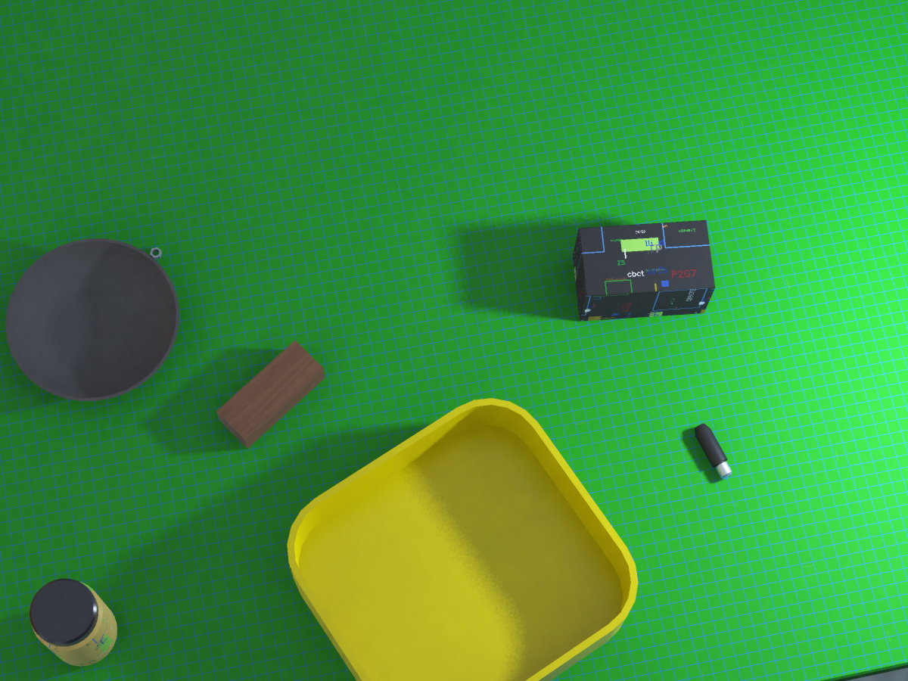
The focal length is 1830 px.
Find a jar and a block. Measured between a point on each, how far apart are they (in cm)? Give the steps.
Jar: at (73, 622), depth ≈ 152.0 cm
Block: at (271, 394), depth ≈ 166.8 cm
Gap in the image plane ≈ 23.7 cm
Depth gap = 166.8 - 152.0 = 14.8 cm
Distance = √(gap in the image plane² + depth gap²) = √(23.7² + 14.8²) = 27.9 cm
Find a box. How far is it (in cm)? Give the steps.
Pixel: (643, 270)
Edges: (574, 275), (712, 266)
Apparent span = √((712 - 574)² + (275 - 266)²) = 138 px
Actual span ≈ 12.6 cm
Distance from the camera = focal length × actual span / apparent span = 1830 × 12.6 / 138 = 167.1 cm
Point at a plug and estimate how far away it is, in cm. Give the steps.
Pixel: (713, 450)
Edges: (699, 425), (727, 476)
Apparent span = √((727 - 699)² + (476 - 425)²) = 58 px
Actual span ≈ 5.3 cm
Distance from the camera = focal length × actual span / apparent span = 1830 × 5.3 / 58 = 167.2 cm
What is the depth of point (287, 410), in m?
1.688
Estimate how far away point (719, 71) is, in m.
1.817
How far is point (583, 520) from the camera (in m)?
1.657
